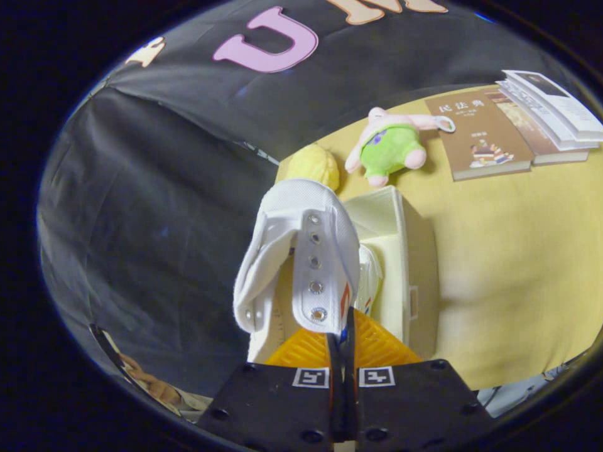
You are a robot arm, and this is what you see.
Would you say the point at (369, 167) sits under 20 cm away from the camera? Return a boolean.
false
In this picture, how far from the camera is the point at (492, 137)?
The camera is 21.8 cm from the point at (492, 137).
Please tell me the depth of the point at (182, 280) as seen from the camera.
About 58.2 cm.
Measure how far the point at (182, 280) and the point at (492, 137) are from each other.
Best guess: 91.4 cm.
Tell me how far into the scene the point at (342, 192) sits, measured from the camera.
I'd estimate 49.9 cm.
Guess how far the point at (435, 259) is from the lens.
About 27.5 cm.
